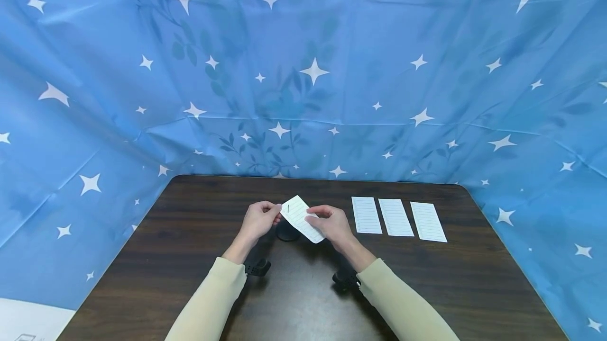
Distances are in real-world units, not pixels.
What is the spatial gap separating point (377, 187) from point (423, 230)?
201mm

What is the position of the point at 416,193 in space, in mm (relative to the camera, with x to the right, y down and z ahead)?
(381, 82, 728)

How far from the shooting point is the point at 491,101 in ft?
1.719

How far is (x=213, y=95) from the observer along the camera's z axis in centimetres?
57.5

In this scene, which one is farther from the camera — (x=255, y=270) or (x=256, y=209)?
(x=256, y=209)

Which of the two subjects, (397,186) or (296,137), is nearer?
(296,137)

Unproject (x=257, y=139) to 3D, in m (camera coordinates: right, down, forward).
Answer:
(-0.129, -0.107, 0.686)

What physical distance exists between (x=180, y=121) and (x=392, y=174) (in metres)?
0.675

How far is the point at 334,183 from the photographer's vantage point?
2.594 ft

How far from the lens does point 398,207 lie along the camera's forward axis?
0.673 meters

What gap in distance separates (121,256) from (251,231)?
0.394 meters

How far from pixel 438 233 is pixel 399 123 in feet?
1.147

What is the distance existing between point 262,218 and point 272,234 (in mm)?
146

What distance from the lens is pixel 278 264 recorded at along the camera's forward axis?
55.1 centimetres

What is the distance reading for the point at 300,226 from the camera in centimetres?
53.2

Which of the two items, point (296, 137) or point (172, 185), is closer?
point (296, 137)

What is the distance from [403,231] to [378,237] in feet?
0.252

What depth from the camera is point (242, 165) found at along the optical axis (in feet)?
2.597

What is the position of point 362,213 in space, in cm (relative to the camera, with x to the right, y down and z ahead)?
(18.7, 14.3, 66.2)

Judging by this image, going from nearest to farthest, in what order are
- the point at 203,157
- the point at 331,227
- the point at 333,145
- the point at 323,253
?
1. the point at 331,227
2. the point at 323,253
3. the point at 333,145
4. the point at 203,157

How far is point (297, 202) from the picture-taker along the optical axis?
0.567 m

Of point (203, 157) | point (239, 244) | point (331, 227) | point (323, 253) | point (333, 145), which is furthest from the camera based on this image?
point (203, 157)

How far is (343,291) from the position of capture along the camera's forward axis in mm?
504
